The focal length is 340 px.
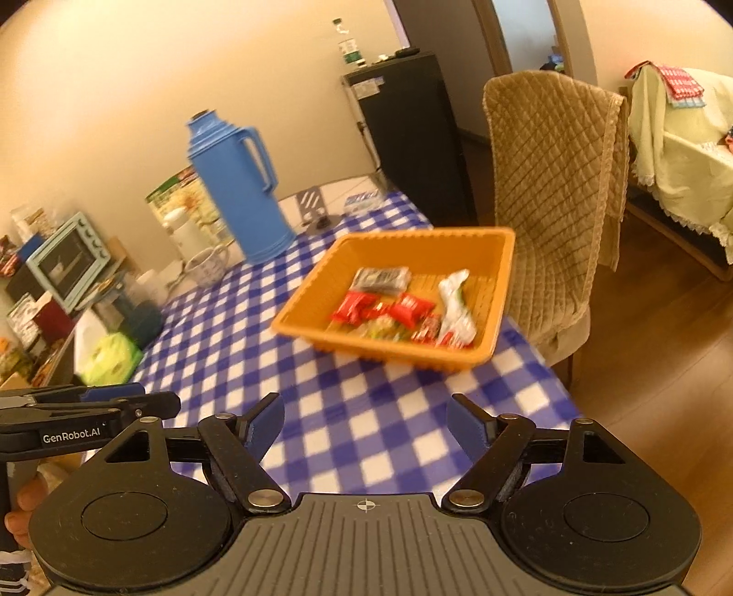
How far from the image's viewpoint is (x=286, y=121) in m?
1.16

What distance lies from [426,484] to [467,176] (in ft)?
3.59

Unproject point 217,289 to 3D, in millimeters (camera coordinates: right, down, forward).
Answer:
(-332, -63, 718)

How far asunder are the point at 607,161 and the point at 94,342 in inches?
44.30

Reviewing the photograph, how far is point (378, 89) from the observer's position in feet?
2.91

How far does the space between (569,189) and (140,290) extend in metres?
1.01

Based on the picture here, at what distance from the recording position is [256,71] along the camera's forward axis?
99.9 cm

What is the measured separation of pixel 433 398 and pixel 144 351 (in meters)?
0.64

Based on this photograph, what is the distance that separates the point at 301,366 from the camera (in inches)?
18.01

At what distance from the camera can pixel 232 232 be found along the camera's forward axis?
2.305 ft

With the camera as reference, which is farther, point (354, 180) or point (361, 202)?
point (354, 180)

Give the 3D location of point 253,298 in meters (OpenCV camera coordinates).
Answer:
(-0.214, -0.036, 0.628)

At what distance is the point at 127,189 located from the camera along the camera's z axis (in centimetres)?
116.3

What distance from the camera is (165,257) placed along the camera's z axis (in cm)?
141.8

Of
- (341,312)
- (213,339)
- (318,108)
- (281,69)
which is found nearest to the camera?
(341,312)

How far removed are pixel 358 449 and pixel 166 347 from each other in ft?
1.63

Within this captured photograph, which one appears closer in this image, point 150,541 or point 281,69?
point 150,541

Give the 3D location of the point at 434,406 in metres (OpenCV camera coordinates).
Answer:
(0.072, 0.093, 0.345)

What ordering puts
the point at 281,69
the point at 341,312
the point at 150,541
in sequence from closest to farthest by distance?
the point at 150,541, the point at 341,312, the point at 281,69

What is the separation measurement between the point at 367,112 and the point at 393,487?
102.4 cm

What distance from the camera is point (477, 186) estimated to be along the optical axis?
232.0 cm

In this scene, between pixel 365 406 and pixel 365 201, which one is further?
pixel 365 201

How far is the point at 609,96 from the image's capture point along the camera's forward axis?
1.370 ft
